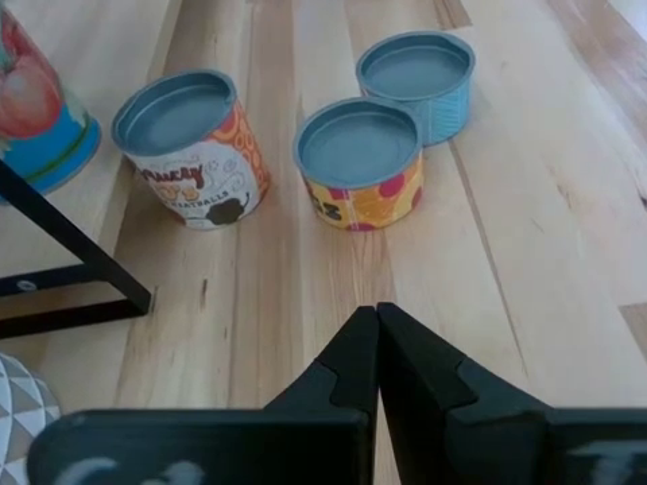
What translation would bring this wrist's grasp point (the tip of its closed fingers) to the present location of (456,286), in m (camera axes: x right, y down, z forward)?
(0.047, -0.001, 0.086)

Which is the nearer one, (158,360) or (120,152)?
(158,360)

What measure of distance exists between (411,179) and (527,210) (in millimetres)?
59

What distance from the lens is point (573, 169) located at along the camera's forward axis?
21.9 centimetres

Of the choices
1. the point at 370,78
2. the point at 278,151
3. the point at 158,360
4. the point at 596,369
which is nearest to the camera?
the point at 596,369

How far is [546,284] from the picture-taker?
18.6 centimetres

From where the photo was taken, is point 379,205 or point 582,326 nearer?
point 582,326

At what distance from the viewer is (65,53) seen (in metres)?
0.30

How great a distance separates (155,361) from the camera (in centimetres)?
20.3

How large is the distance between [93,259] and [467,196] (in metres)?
0.18

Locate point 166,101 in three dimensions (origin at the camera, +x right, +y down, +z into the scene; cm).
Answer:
(-8.4, -7.5, 23.5)

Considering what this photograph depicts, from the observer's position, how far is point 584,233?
0.20 meters

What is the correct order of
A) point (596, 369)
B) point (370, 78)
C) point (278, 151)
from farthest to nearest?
point (278, 151) > point (370, 78) > point (596, 369)

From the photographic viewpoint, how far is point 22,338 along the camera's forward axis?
22.6 centimetres

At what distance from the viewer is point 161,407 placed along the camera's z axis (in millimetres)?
190

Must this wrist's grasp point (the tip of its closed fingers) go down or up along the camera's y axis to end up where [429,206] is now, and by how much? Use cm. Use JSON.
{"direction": "up", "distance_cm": 3.9}

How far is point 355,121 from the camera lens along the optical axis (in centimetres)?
23.1

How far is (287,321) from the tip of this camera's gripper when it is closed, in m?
0.10

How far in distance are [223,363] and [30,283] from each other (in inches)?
3.58

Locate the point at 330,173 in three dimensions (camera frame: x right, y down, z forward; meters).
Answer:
(0.004, -0.034, 0.214)

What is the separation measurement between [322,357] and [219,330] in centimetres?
14.2

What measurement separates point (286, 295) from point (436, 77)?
14.5cm

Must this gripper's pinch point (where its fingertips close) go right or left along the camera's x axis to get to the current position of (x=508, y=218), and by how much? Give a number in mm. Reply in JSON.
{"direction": "right", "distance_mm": 78}

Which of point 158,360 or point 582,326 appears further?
point 158,360

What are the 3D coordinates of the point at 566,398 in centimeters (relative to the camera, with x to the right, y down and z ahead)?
(9.1, 5.8, 15.9)

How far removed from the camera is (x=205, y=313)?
0.21 m

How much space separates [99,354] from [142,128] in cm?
11.5
